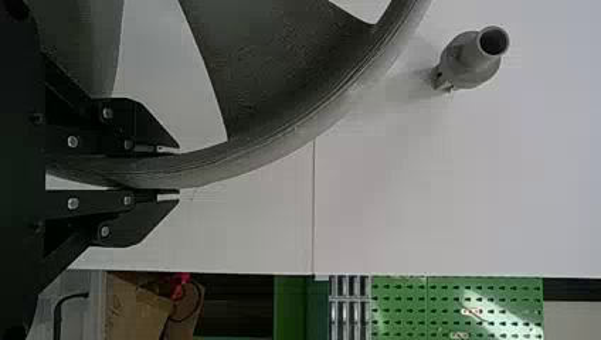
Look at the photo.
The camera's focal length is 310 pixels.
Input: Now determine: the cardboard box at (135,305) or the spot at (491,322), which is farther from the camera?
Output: spot at (491,322)
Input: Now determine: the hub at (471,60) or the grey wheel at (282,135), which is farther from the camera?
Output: hub
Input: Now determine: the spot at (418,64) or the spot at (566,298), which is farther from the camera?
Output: spot at (566,298)
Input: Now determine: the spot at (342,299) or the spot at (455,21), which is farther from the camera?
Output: spot at (342,299)
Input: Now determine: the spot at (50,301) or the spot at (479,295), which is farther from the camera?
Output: spot at (479,295)
